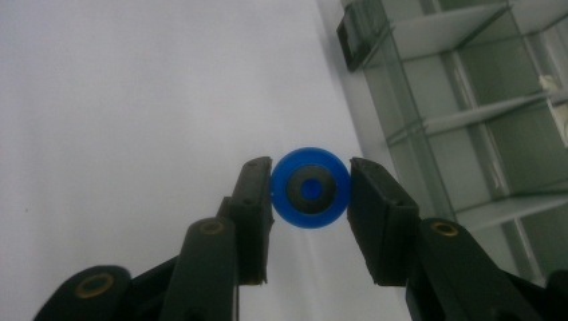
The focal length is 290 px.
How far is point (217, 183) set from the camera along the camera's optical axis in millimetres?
154

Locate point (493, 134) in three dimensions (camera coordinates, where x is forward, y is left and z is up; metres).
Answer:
(0.170, -0.123, 0.015)

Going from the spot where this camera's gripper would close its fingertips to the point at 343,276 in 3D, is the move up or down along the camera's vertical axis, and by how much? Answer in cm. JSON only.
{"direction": "down", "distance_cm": 5.4}

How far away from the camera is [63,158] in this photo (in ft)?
0.487

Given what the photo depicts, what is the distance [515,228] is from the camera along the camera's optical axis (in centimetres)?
16.5

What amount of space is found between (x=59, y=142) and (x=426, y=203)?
18.5cm

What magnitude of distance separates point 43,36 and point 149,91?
0.066 m

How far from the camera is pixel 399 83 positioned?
0.435 ft

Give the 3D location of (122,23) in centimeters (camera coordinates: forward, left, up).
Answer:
(16.5, 9.2, 7.9)

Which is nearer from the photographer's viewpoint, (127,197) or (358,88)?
(127,197)

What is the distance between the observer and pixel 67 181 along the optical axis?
0.147 meters

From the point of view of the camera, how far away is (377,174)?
0.082 m

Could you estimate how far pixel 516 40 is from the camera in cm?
14.2

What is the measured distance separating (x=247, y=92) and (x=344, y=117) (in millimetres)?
57

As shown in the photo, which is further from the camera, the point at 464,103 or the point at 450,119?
the point at 464,103

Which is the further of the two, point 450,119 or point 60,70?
point 60,70

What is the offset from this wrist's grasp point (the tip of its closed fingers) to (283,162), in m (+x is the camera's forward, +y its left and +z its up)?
(-0.026, 0.009, 0.006)

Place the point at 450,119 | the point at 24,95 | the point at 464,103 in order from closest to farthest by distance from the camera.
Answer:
the point at 450,119, the point at 24,95, the point at 464,103

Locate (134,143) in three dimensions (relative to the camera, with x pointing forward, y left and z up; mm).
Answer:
(153, 79, 9)

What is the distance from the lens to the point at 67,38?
0.161m

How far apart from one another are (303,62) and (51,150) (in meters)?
0.143

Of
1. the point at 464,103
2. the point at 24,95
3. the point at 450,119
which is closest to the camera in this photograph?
the point at 450,119

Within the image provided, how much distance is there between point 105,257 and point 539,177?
222 millimetres

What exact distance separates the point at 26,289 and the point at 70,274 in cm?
1.9

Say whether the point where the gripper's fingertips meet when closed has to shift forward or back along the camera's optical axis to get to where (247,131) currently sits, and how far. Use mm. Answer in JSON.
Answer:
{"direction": "forward", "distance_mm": 48}

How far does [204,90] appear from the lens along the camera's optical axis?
163 mm

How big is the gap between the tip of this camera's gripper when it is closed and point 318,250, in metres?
0.058
